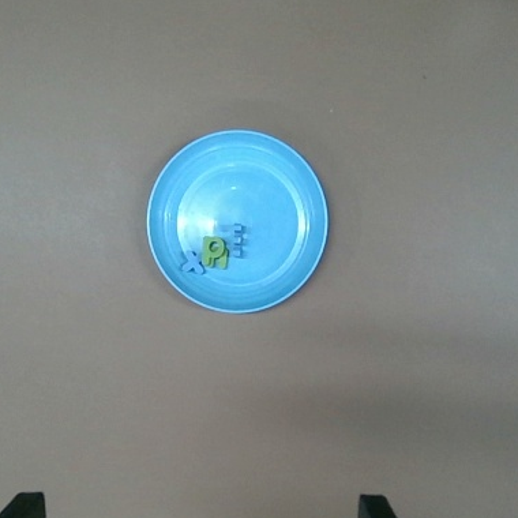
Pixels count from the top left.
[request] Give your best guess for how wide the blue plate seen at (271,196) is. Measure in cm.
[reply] Probably around 20.2 cm.
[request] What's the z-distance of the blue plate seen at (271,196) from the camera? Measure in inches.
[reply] That's 23.4 in.
